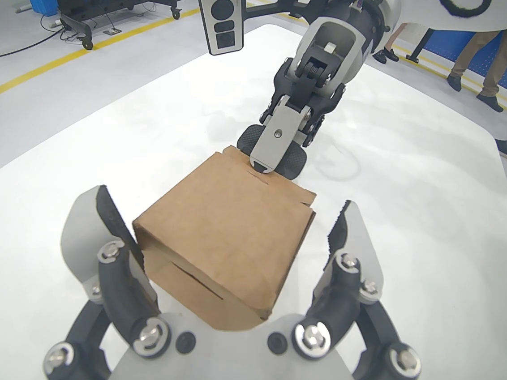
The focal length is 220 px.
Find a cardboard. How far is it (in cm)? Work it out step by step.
Pixel: (220, 241)
Edge pixels: (159, 199), (287, 274)
Size in the image = sqrt((287 - 159)^2 + (274 - 199)^2) = 148 px
Real size ≈ 8.1 cm
Depth = focal length * real size / size in the image = 220 * 8.1 / 148 = 12.0 cm
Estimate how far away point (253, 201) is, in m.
0.13
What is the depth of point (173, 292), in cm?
14.1
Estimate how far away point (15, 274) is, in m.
0.16
